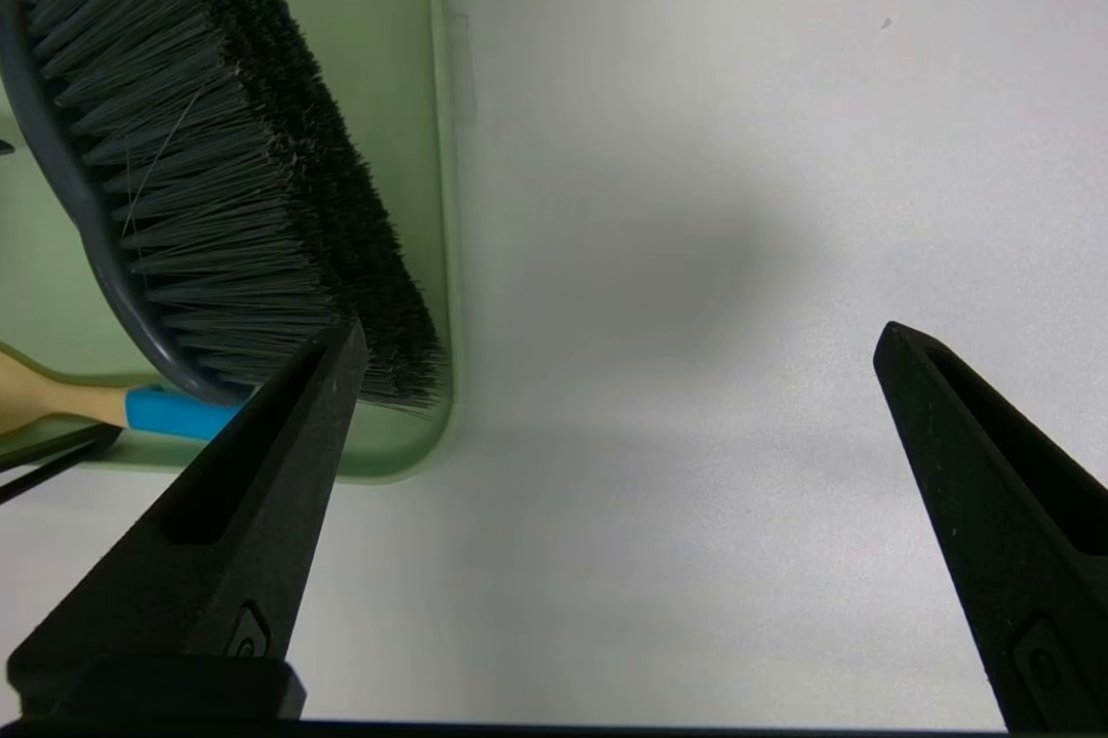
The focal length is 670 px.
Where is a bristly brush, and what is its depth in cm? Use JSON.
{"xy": [173, 109], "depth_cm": 16.5}
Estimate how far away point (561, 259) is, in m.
0.206
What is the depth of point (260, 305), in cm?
16.7
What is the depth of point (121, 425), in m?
0.242
